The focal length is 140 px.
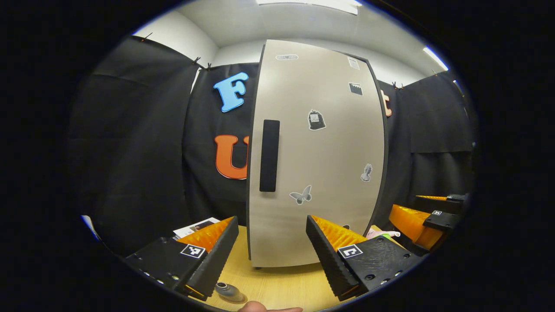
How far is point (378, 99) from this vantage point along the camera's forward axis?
0.310 meters

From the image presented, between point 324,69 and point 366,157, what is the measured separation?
0.311m

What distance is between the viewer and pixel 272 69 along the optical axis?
0.321 m

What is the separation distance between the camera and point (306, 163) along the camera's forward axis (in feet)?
1.051

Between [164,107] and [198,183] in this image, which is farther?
[198,183]

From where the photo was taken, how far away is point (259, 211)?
327 mm

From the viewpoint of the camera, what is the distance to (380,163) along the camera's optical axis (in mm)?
311

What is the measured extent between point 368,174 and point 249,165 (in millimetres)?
315

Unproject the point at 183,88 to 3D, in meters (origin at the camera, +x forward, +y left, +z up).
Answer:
(0.658, 0.623, 0.520)

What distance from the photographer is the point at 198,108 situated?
0.771m

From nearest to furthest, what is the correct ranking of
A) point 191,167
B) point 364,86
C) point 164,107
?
point 364,86, point 164,107, point 191,167

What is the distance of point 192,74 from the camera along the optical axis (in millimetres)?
680

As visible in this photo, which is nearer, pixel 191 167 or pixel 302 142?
pixel 302 142

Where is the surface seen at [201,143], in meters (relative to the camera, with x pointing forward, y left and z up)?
(0.771, 0.472, 0.096)

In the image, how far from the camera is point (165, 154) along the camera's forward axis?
621mm

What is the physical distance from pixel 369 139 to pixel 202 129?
868mm

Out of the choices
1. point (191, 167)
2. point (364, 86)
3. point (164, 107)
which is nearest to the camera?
point (364, 86)

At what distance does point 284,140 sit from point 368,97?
0.304 metres

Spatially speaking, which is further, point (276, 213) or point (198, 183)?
point (198, 183)

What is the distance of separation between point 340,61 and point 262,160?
0.437 metres

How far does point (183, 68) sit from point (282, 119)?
90.9cm

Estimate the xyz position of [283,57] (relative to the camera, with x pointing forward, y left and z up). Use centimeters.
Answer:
(32.0, -2.0, 34.7)

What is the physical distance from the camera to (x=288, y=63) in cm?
31.9
